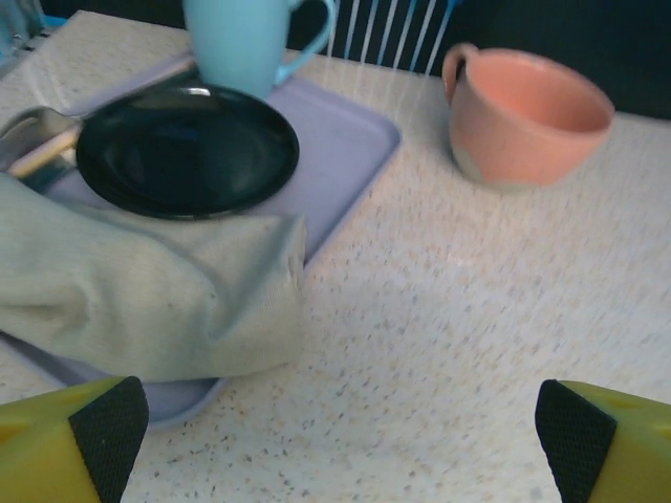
which of the point at x=388, y=410 and the point at x=247, y=72 does the camera see from farther away
Tell me briefly.
The point at x=247, y=72 is more distant.
How far does the point at x=525, y=180 lie from the point of view of this shot? Round it. Tell me briefly.
Approximately 32 cm.
Is the point at x=504, y=125 nearer to the point the photo was taken from than the point at x=135, y=434? (Y/N)
N
Give me the range from the camera to the point at x=137, y=474. Round it. Tell me briefly.
18 cm or so.
Please compute the straight-line distance between the point at x=388, y=410 and the point at x=135, y=434. Round it. Tell me briefly.
About 15 cm apart.
Where along the depth axis is the point at x=55, y=362, counting from the camera? Round it. Tell me briefly.
Depth: 20 cm.
